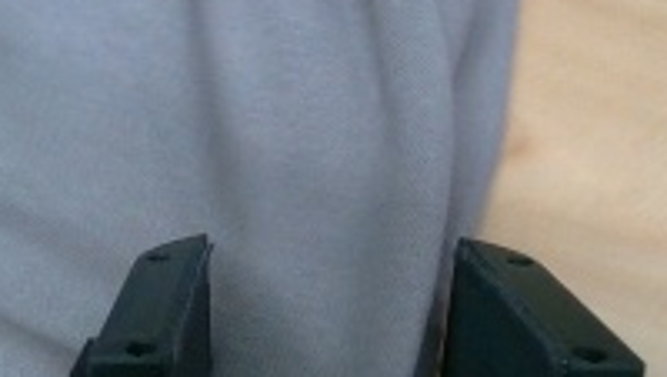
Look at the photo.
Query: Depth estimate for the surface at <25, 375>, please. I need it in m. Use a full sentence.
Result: The range from the camera to the surface at <25, 375> is 0.094 m.
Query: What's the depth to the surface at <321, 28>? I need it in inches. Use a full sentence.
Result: Seen from the camera, the surface at <321, 28> lies at a depth of 6.3 in.
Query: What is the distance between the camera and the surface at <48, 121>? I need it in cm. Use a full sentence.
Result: In camera coordinates, the surface at <48, 121> has a depth of 13.5 cm.
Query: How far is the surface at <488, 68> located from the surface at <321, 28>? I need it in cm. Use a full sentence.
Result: In the real scene, the surface at <488, 68> and the surface at <321, 28> are separated by 3.8 cm, point to point.
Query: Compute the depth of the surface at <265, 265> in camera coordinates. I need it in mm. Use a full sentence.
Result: The surface at <265, 265> appears at a camera distance of 113 mm.
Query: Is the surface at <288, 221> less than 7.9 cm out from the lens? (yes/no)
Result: no
